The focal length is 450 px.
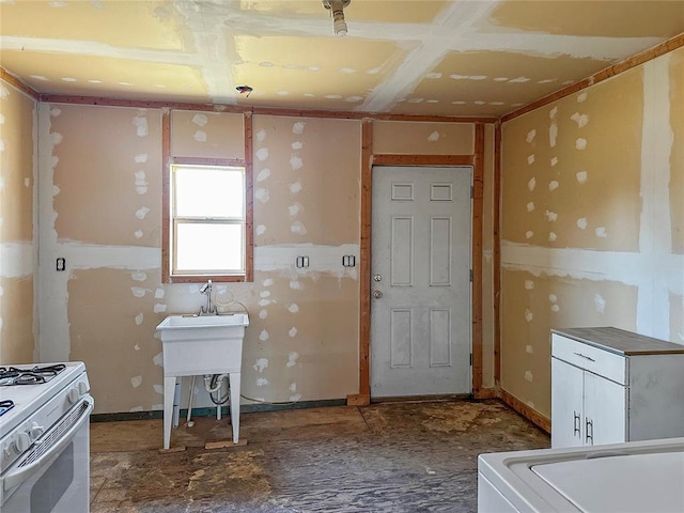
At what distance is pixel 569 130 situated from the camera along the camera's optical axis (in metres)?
3.26

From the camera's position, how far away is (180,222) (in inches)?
149

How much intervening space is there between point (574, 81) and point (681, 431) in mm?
2276

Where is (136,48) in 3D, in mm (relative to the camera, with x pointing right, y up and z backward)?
(-1190, 1203, -2602)

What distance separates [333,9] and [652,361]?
227 cm

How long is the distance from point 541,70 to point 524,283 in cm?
172

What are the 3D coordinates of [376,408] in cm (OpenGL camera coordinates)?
(30, -133, -392)

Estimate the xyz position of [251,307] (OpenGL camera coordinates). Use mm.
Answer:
(-771, -433, -3836)

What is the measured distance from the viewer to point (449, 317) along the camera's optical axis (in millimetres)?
4168

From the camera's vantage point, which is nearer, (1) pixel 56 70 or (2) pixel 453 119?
(1) pixel 56 70

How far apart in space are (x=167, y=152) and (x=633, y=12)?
10.6 feet

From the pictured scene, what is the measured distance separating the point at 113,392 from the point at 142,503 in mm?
1387

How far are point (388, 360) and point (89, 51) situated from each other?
3220 mm

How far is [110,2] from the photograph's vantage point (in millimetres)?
2088

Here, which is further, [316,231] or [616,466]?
[316,231]

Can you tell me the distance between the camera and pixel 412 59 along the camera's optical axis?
108 inches

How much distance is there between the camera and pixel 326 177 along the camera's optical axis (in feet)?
12.9

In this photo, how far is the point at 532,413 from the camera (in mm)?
3639

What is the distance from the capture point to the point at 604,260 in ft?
9.62

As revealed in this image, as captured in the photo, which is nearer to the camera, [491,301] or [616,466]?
[616,466]

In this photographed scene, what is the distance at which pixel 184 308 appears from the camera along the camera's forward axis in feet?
12.2

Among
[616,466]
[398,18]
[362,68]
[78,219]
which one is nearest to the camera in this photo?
[616,466]

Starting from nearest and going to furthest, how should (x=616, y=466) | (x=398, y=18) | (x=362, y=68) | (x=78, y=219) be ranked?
(x=616, y=466), (x=398, y=18), (x=362, y=68), (x=78, y=219)
